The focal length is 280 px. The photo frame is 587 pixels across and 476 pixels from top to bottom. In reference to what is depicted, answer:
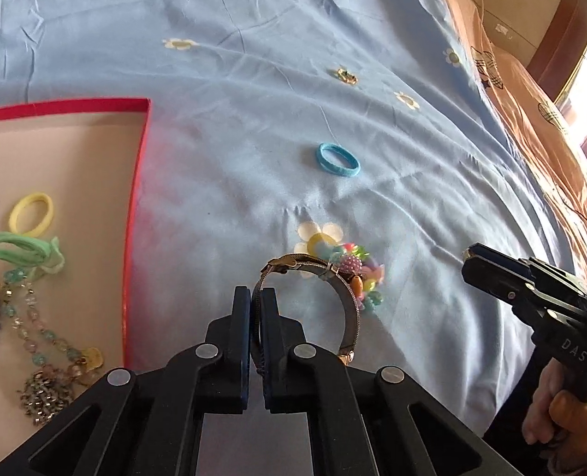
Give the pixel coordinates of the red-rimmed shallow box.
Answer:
(133,178)

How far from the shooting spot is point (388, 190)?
9.70 inches

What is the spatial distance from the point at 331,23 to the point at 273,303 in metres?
0.513

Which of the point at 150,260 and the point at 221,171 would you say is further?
the point at 221,171

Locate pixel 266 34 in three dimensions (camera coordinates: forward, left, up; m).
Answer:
(0.339, 0.030, 0.299)

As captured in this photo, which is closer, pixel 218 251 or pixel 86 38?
pixel 218 251

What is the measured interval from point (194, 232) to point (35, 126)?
189 millimetres

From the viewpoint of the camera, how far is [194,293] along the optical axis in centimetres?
14.9

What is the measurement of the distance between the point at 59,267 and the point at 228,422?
122mm

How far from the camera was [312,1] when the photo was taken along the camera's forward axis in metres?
0.381

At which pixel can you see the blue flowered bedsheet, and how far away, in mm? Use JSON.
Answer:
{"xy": [220, 36], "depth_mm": 304}

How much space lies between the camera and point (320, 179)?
0.746 ft

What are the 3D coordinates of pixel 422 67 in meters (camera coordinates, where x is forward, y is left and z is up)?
(0.491, -0.296, 0.359)

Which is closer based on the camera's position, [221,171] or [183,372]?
[183,372]

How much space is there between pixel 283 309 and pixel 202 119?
0.568 feet

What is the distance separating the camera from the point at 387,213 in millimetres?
230

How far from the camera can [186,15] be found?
11.28 inches

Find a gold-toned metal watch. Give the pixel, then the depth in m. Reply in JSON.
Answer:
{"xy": [346, 303], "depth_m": 0.142}

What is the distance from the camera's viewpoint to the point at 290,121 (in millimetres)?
248

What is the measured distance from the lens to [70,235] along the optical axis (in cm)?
13.8
